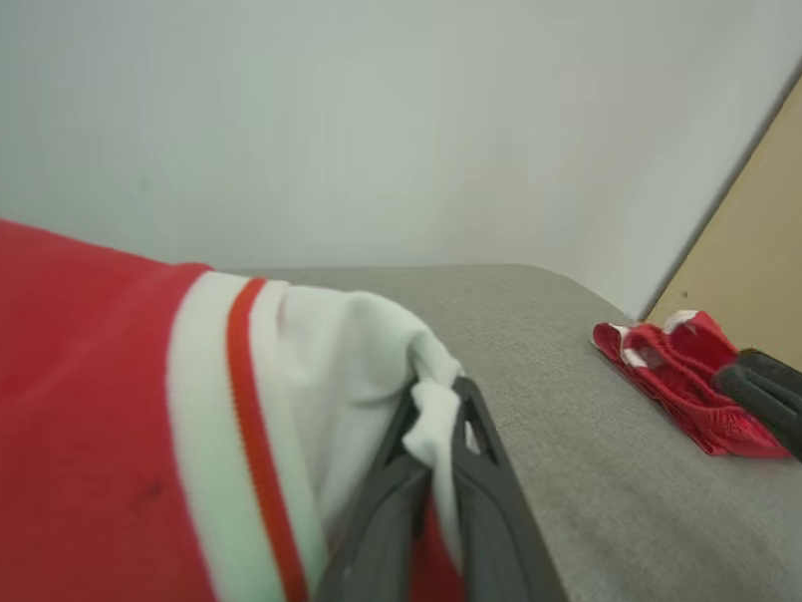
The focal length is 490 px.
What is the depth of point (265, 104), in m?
0.382
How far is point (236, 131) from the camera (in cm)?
38.0
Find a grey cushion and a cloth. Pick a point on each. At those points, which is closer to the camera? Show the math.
Grey cushion: pixel (735, 584), depth ~ 21.7 cm
Cloth: pixel (668, 357), depth ~ 33.8 cm
Compare the depths: 21.7 < 33.8
Closer: grey cushion
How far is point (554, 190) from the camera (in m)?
0.686
